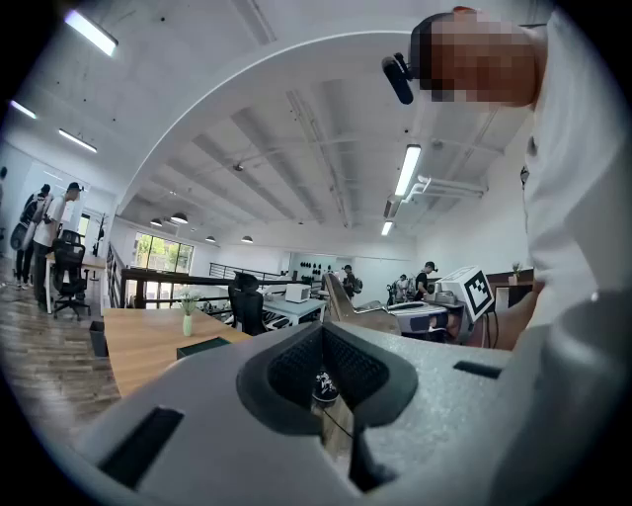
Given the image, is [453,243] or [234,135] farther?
[453,243]

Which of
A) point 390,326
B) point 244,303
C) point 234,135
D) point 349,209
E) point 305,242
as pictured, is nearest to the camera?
point 390,326

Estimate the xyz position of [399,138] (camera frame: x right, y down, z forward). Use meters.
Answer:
(1.330, -1.816, 1.913)

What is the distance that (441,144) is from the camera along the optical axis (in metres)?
1.684

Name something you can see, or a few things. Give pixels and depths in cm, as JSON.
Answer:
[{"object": "ceiling", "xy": [296, 128], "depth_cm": 219.9}]

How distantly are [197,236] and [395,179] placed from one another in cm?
765.7

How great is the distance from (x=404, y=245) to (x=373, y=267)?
5.029 feet

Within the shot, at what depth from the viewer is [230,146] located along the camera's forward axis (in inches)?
106.68

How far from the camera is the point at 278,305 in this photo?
181.4 centimetres

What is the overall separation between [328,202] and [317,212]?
95.9 centimetres

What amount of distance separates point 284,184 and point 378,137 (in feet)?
9.236

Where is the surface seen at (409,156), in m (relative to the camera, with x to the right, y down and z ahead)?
(1.249, -1.279, 1.650)

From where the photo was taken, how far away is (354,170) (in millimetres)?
3045

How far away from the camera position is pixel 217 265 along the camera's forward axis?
5778 mm

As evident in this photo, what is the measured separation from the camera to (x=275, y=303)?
6.200 ft

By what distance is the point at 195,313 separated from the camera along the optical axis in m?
0.967

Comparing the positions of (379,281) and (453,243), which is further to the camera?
(379,281)

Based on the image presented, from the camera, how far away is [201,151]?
2.650 meters
